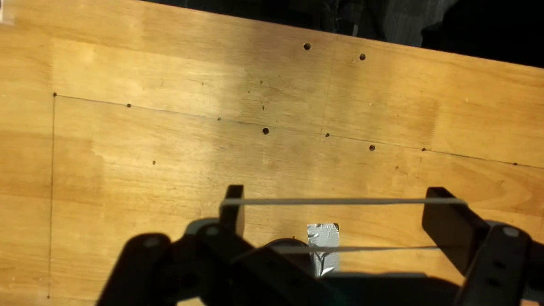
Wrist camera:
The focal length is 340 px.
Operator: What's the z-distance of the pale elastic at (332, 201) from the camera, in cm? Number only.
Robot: 50.7
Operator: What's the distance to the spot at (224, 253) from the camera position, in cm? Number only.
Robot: 10.3
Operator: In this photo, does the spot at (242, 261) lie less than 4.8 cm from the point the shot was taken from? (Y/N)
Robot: N.
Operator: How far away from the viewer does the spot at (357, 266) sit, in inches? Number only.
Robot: 20.9
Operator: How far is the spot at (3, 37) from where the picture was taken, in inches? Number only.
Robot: 18.0
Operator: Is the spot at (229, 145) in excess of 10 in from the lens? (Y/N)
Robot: Y.
